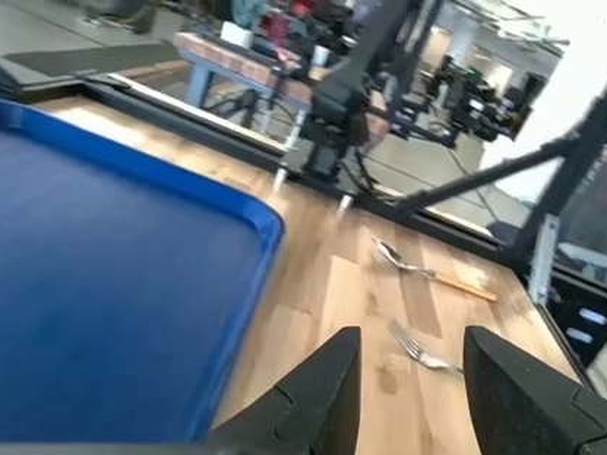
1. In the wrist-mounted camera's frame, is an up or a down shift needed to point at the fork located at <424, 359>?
I'd say down.
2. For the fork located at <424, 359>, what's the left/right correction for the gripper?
It comes to 37 millimetres right.
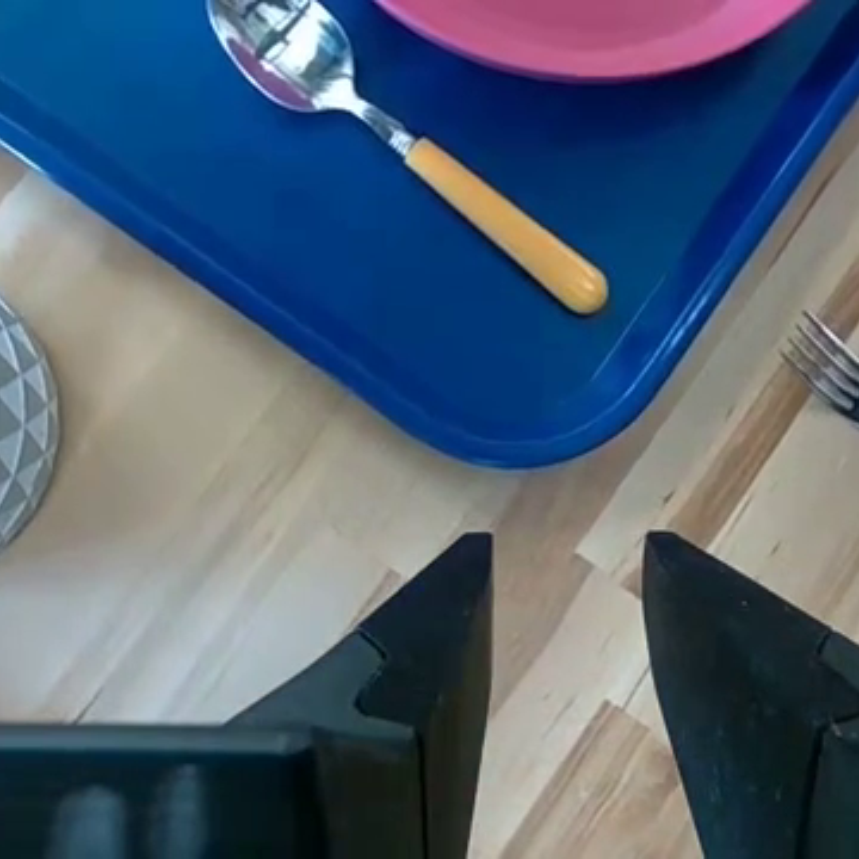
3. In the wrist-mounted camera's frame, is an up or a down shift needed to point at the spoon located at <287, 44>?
I'd say up.
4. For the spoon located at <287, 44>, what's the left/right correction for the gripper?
It comes to 96 millimetres left.
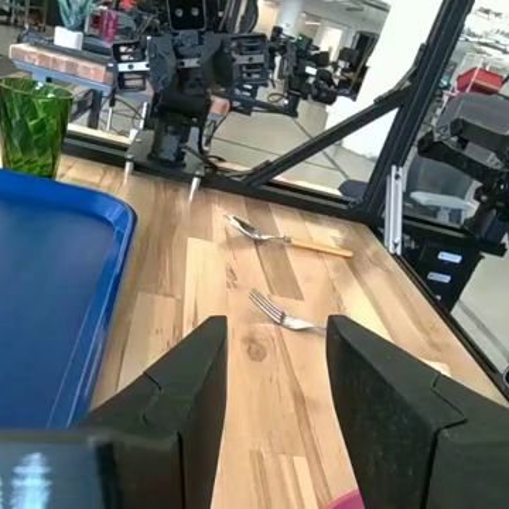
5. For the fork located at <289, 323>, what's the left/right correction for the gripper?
It comes to 36 millimetres right.
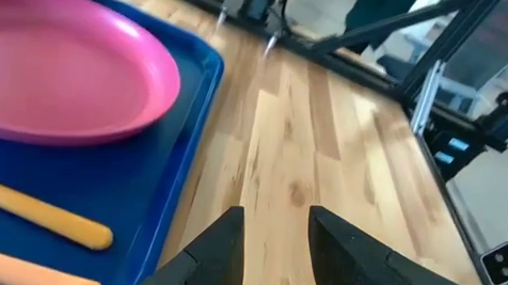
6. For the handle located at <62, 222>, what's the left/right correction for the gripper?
It comes to 144 millimetres left.
